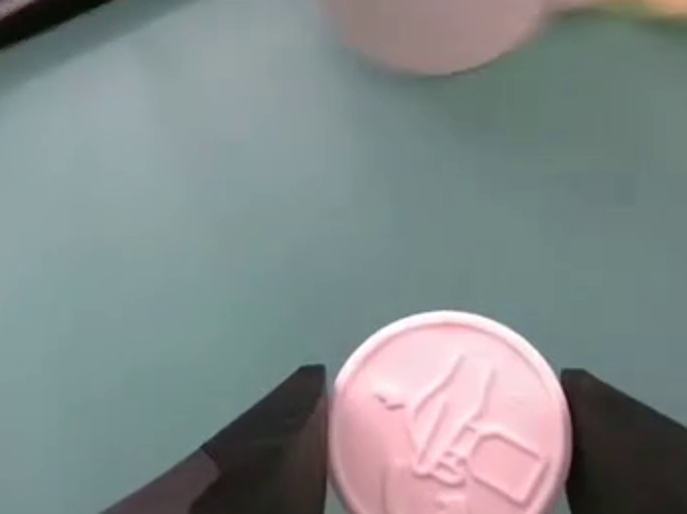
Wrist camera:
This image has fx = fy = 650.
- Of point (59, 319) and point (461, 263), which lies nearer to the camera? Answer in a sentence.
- Point (461, 263) is closer.
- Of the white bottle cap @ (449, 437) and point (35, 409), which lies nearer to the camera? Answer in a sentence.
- The white bottle cap @ (449, 437) is closer.
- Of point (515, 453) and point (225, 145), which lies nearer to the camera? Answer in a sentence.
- Point (515, 453) is closer.
